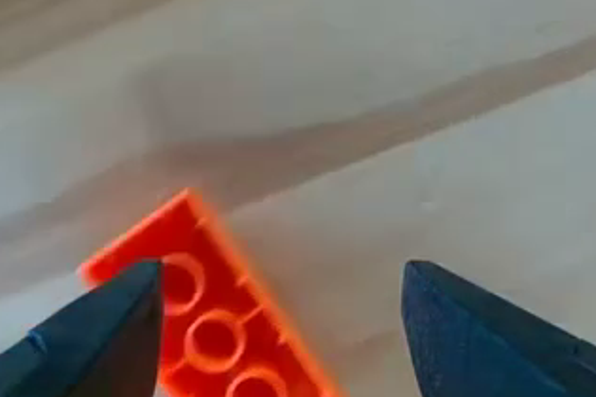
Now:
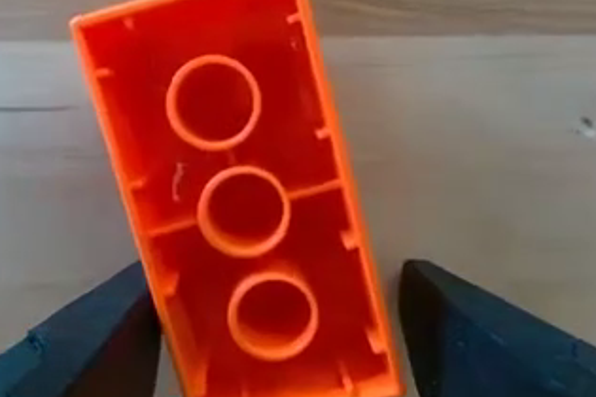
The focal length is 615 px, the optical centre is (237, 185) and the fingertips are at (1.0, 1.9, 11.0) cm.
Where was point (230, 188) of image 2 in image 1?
[201, 331]
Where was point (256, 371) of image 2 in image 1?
out of view
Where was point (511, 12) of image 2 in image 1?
[340, 152]
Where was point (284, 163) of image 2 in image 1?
[233, 302]
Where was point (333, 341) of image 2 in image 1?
out of view
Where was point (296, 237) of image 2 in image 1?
[252, 346]
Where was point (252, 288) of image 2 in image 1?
[236, 388]
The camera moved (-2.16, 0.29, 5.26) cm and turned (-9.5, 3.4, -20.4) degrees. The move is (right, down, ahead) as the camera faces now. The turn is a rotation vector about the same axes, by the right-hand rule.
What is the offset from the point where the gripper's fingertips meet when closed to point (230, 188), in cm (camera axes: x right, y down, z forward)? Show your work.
In image 1: (201, 331)
Lens distortion: small
Corrected for the turn = (201, 331) rotated by (9.5, -3.4, 20.4) degrees = (136, 202)
Parallax in x = 136 - 230 = -94 px
Pixels from centre = 136 - 237 = -101 px
Depth = (focal length * move right - pixels from centre * move ahead) / parallax = (615 * (-2.16) - (-101) * 5.26) / (-94) = (-1328.4 - (-531.26)) / (-94) = -797.14 / (-94) = 8.5 cm
Right of the camera = (x - centre x) * depth / focal length = (230 - 237) * 8.5 / 615 = -0.1 cm
Down from the camera = (y - centre y) * depth / focal length = (188 - 185) * 8.5 / 615 = 0.0 cm
Offset = (right, down, depth) - fingertips = (-0.1, 0.0, 8.5) - (1.0, 1.9, 11.0) = (-1.1, -1.9, -2.5) cm
Is that point where the fingertips would close? no
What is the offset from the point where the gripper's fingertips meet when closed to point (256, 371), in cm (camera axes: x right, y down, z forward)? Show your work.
In image 1: out of view, so can't triangulate
Estimated depth: about 9.4 cm
Right of the camera = (x - centre x) * depth / focal length = (256 - 237) * 9.4 / 615 = 0.3 cm
Down from the camera = (y - centre y) * depth / focal length = (371 - 185) * 9.4 / 615 = 2.8 cm
Offset = (right, down, depth) - fingertips = (0.3, 2.8, 9.4) - (1.0, 1.9, 11.0) = (-0.7, 0.9, -1.6) cm
Is that point where the fingertips would close? yes
